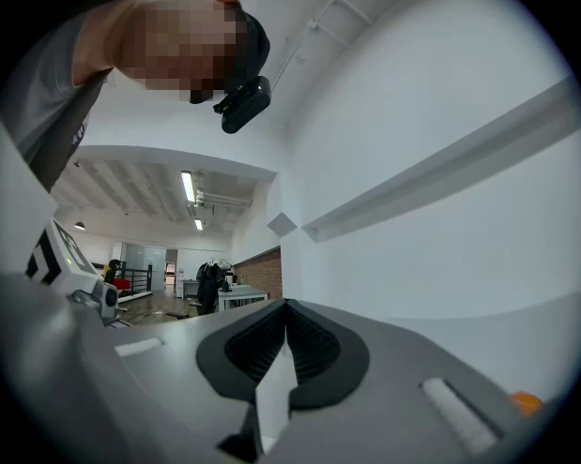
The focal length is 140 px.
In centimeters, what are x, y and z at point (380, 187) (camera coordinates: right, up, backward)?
(49.8, 24.9, -68.2)

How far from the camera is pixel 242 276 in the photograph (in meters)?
4.439

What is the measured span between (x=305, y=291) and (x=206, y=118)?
6.950 feet

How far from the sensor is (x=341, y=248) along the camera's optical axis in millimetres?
1084

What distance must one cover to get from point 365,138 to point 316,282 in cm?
119.4

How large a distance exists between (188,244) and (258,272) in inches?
160.29

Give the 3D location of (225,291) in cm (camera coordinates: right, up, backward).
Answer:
(-114.8, -106.6, -228.7)

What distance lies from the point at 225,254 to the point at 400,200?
621.0cm

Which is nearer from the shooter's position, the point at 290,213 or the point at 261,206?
the point at 290,213

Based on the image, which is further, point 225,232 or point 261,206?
point 225,232

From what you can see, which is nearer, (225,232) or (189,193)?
(189,193)

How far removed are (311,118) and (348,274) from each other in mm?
1616

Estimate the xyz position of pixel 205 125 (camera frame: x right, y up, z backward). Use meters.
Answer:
(-0.945, 1.171, -1.195)

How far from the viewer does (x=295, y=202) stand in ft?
4.572

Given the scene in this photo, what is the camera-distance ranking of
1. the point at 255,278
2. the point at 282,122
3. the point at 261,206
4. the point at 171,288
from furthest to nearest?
the point at 171,288
the point at 255,278
the point at 261,206
the point at 282,122

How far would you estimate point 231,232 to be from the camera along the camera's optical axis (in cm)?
611.6

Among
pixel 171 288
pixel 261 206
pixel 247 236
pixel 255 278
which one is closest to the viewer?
pixel 261 206

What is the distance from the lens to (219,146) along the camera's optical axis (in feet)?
4.033

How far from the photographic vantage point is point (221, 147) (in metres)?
1.236

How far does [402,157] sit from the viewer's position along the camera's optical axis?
1.779 ft

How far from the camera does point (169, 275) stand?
470.2cm

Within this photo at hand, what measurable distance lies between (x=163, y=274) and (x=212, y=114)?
621.3 cm

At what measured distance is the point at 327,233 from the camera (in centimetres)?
124.8
